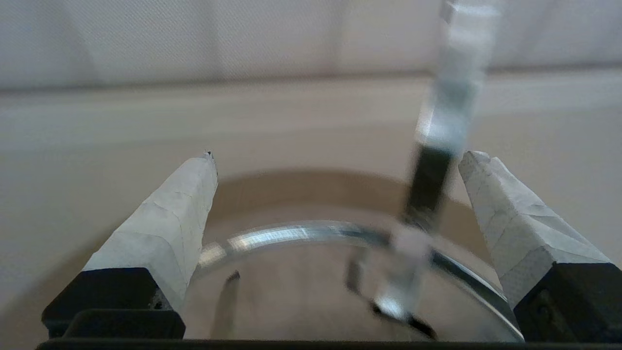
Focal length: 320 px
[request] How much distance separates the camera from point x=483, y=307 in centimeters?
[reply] 14.9
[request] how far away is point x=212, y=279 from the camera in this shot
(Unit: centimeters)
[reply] 15.2
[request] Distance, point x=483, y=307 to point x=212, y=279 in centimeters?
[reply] 13.0
